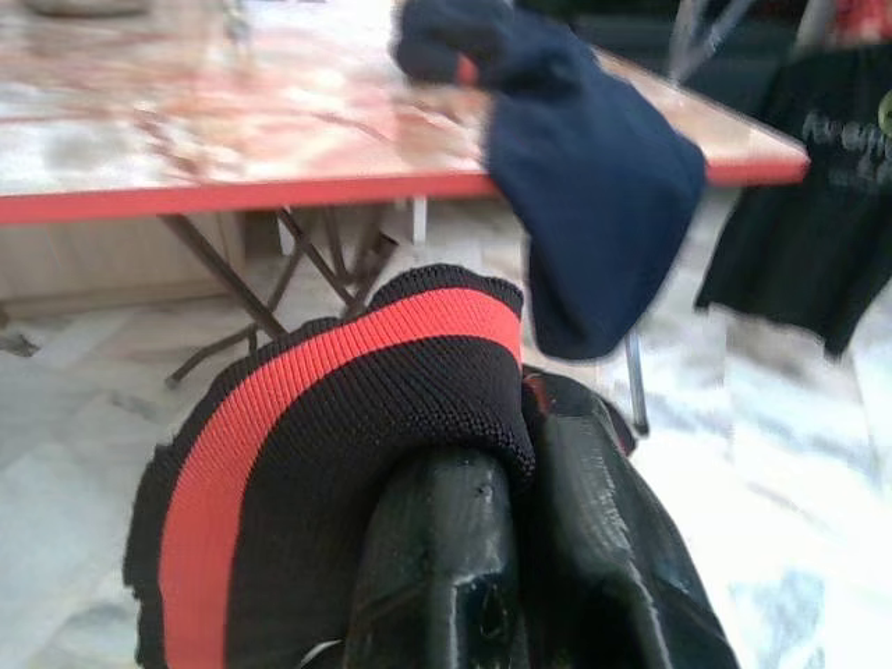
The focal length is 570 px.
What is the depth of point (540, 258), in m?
0.41
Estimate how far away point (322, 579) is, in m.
0.08
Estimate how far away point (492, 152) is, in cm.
39.3
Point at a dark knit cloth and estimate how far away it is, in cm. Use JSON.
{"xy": [252, 512], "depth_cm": 7.8}
